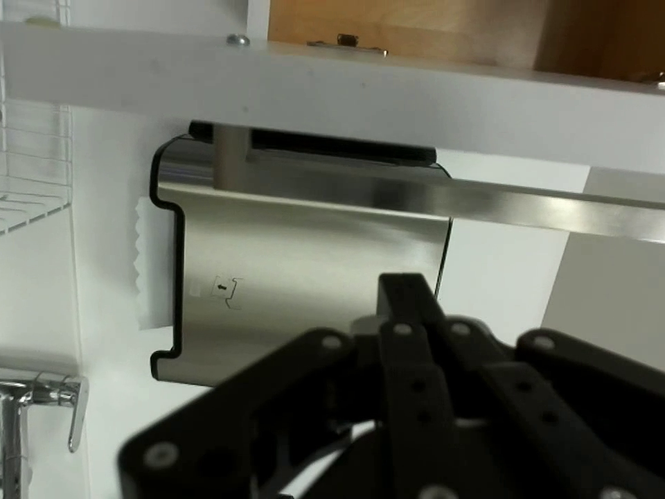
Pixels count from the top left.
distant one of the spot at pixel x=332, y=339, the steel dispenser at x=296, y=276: the steel dispenser at x=296, y=276
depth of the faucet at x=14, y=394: 87 centimetres
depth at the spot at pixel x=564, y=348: 12 centimetres
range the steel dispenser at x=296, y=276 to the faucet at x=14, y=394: 59 centimetres
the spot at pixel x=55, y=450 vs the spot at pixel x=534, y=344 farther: the spot at pixel x=55, y=450
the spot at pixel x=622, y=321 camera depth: 88 centimetres
